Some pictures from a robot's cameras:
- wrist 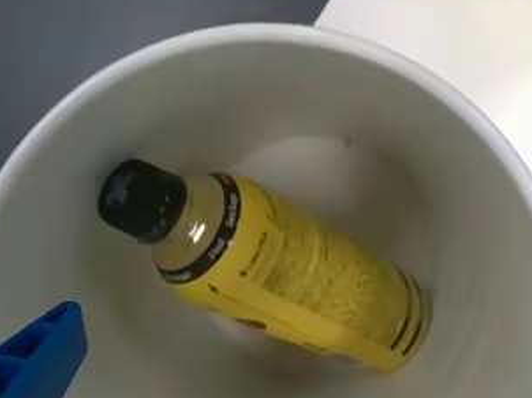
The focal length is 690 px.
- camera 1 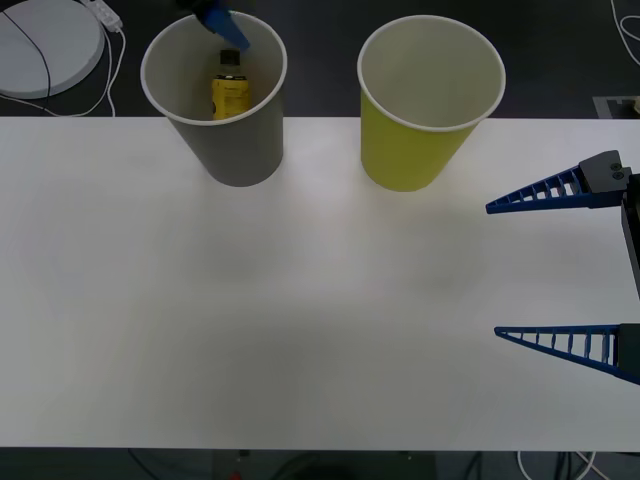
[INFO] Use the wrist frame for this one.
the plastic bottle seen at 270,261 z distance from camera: 12.3 inches
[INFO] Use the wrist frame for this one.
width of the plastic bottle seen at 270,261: 2.4 inches
